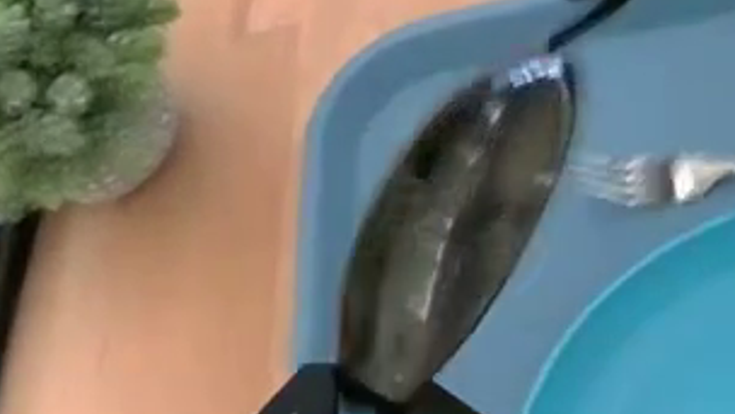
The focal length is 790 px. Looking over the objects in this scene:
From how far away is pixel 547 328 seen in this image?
1.056ft

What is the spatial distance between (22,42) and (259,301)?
0.156 metres

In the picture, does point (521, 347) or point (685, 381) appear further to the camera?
point (521, 347)

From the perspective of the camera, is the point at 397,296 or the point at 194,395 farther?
the point at 194,395

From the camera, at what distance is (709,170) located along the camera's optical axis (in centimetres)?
33.3

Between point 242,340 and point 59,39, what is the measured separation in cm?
16.1

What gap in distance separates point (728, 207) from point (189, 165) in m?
0.261

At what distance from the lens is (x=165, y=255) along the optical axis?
401 millimetres

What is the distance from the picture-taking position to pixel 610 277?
32.5cm

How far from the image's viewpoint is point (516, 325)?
326mm

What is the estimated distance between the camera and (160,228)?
411mm

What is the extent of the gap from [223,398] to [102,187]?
0.134 metres

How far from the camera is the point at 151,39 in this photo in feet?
1.203

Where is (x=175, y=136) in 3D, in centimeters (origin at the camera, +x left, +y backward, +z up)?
(11.0, -44.1, 3.9)

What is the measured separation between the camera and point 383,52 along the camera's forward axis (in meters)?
0.396

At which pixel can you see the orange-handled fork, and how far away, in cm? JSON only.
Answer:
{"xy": [712, 170], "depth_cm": 33.2}

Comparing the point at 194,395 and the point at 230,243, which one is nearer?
the point at 194,395

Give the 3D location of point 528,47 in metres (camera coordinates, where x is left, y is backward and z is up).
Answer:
(-0.075, -0.391, 0.075)
